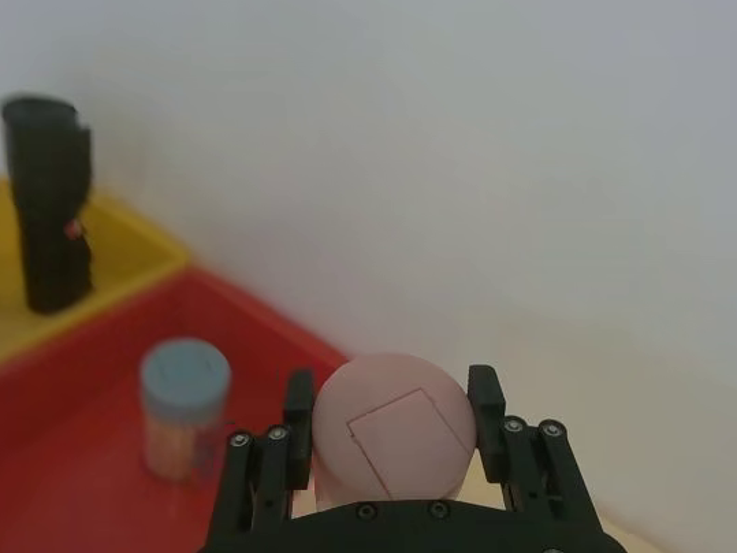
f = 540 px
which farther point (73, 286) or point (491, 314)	Point (73, 286)
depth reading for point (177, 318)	0.39 meters
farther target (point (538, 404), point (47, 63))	Point (47, 63)
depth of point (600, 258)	0.28 meters
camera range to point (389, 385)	0.16 meters
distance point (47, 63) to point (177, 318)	0.23 meters
